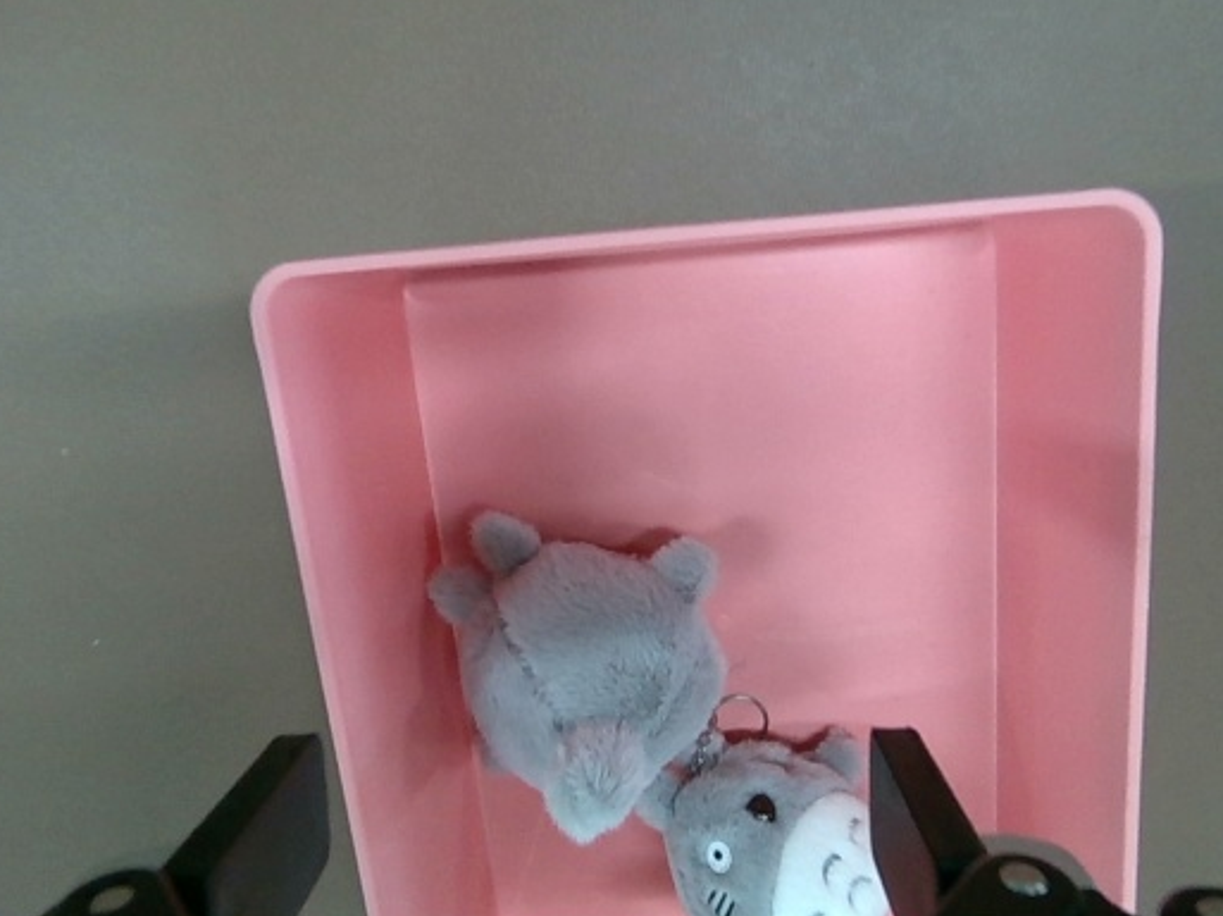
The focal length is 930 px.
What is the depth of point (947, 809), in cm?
12.2
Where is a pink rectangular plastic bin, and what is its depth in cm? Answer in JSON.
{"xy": [888, 406], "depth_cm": 34.6}
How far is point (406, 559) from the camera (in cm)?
33.4
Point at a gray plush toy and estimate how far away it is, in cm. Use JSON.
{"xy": [592, 659], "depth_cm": 30.2}
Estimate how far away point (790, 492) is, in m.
0.355
